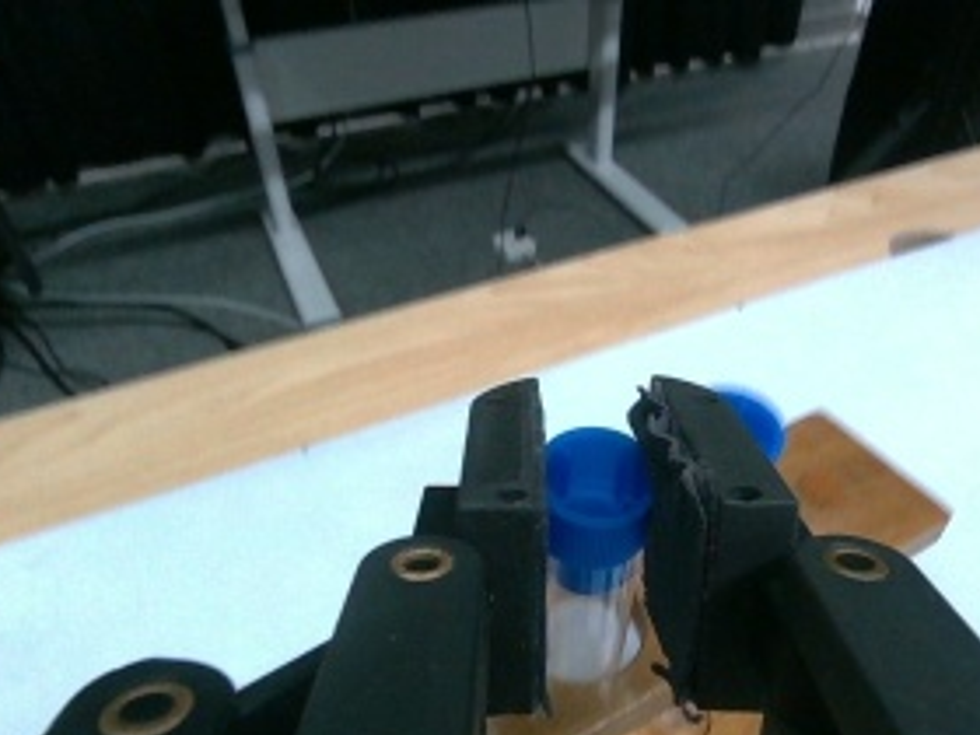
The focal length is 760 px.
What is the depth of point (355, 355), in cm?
35.2
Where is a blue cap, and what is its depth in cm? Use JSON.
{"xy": [596, 463], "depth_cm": 9.4}
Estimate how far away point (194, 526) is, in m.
0.252
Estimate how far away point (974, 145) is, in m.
1.340
